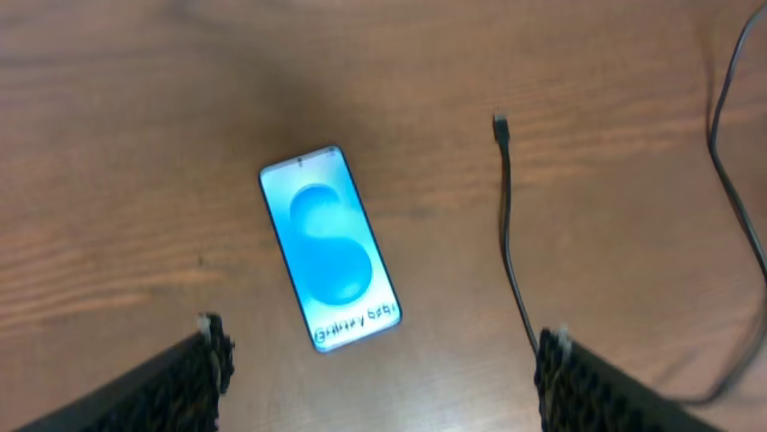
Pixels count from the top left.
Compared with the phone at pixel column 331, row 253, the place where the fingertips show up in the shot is lower.
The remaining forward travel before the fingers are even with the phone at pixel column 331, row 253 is 20.0 centimeters.
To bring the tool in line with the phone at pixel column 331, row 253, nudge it left.
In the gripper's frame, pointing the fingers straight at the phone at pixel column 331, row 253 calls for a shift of 4.4 centimeters to the left and 9.4 centimeters down.
